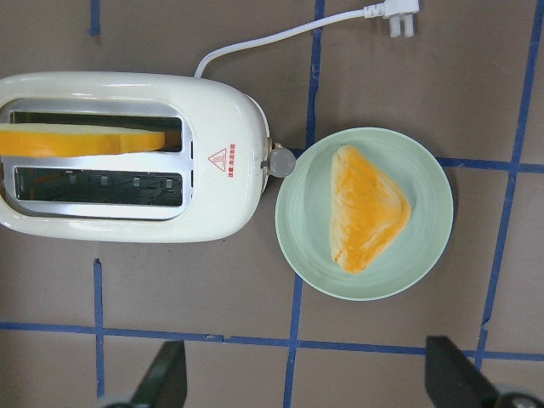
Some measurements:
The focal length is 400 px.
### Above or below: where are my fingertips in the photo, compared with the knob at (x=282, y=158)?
below

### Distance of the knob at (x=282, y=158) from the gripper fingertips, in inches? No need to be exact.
~7 inches

